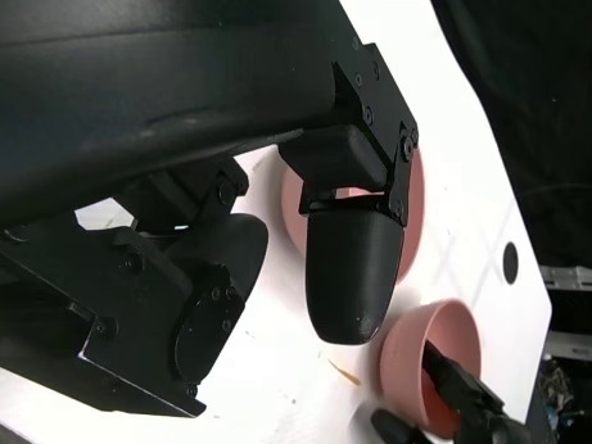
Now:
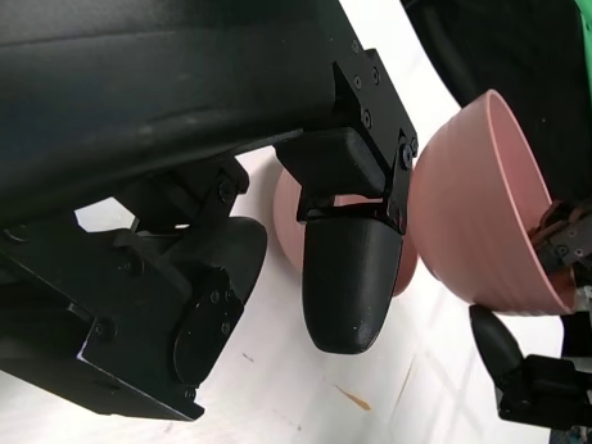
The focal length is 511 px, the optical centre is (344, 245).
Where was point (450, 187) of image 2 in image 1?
moved
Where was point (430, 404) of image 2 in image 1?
hidden
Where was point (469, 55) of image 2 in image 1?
[485, 27]
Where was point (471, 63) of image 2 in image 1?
[487, 35]
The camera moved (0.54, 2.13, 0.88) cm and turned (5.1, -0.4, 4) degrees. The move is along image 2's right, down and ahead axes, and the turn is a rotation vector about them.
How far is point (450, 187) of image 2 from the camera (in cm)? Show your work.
In image 1: it moved, so can't triangulate
Estimated depth ≈ 22.9 cm
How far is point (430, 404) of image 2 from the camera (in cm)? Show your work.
In image 1: hidden, so can't triangulate
Estimated depth ≈ 46.9 cm
